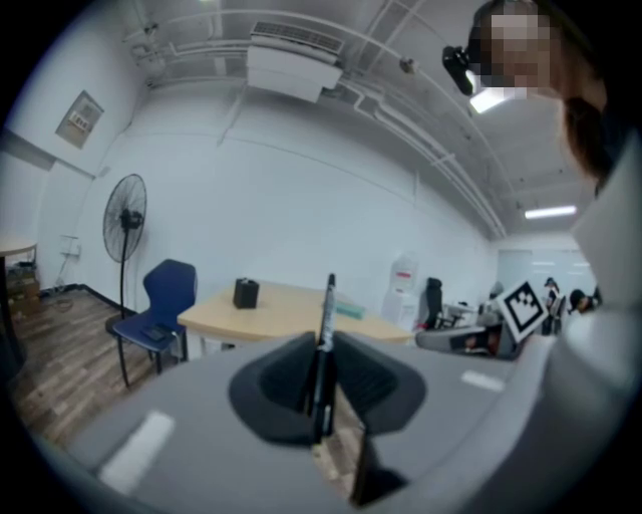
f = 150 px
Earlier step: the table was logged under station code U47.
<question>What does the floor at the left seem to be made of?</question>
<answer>The floor seems to be made of wood or wood-look planks.</answer>
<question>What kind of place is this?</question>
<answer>An indoor office or workspace</answer>
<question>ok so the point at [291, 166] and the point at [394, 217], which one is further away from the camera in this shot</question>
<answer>the point at [394, 217]</answer>
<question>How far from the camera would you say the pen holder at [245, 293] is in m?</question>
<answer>0.58 m</answer>
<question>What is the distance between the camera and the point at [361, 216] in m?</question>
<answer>1.67 m</answer>
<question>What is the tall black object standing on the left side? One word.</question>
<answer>Fan</answer>
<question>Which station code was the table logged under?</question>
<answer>Station code U47</answer>
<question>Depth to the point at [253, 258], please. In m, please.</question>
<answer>1.32 m</answer>
